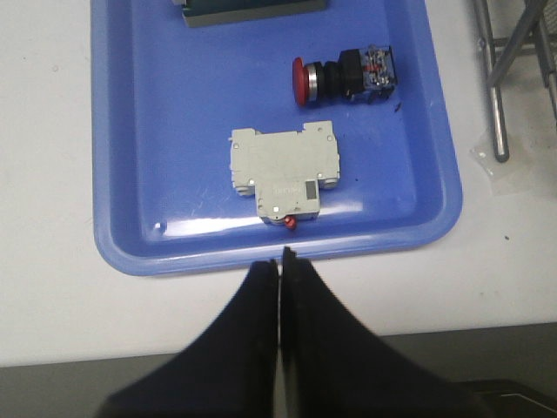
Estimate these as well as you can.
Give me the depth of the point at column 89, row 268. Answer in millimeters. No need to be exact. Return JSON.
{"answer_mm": 333}
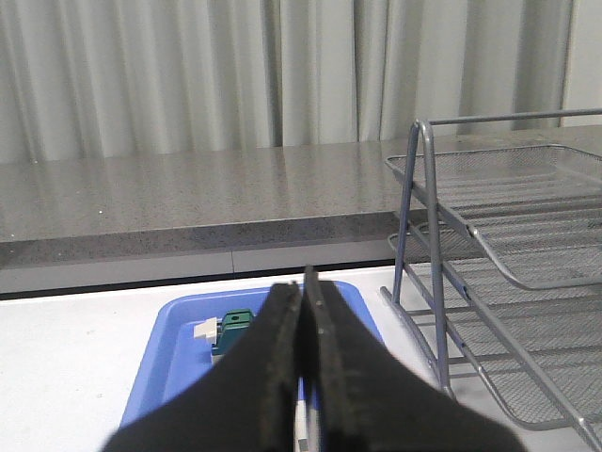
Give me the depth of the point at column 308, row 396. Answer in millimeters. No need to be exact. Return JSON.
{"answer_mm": 108}
